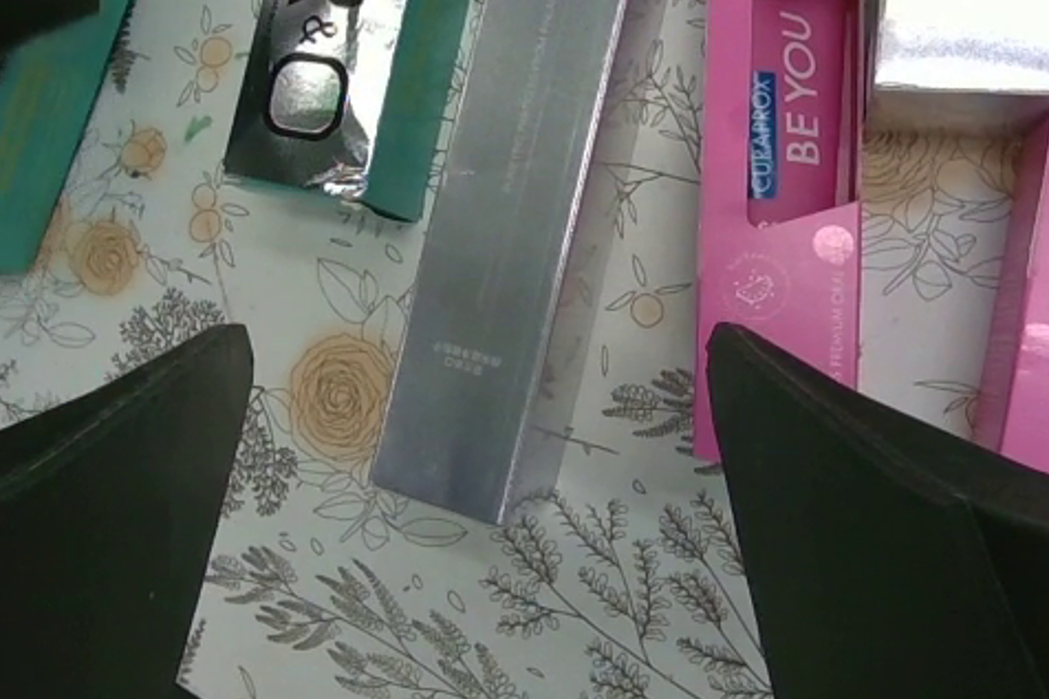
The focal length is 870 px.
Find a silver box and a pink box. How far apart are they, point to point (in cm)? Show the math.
Silver box: at (518, 237), depth ≈ 21.3 cm
Pink box: at (783, 102), depth ≈ 21.2 cm
Gap in the image plane ≈ 7.3 cm
Depth gap = 21.3 - 21.2 = 0.1 cm
Straight-line distance = sqrt(gap in the image plane^2 + depth gap^2) = sqrt(7.3^2 + 0.1^2) = 7.3 cm
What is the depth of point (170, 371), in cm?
11.6
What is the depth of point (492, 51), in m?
0.22
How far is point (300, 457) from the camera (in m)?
0.27
